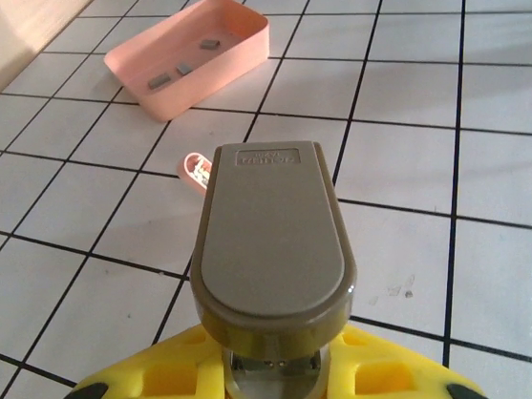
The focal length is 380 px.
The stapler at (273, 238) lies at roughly 3 inches from the camera.
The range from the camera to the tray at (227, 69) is 17 inches.
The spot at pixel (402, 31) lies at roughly 18 inches from the camera.
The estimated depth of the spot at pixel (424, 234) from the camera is 12 inches.
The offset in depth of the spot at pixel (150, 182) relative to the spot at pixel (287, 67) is -3 inches.
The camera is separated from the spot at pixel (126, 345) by 11 inches.
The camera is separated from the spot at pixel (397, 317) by 10 inches.
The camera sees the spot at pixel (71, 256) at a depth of 14 inches.
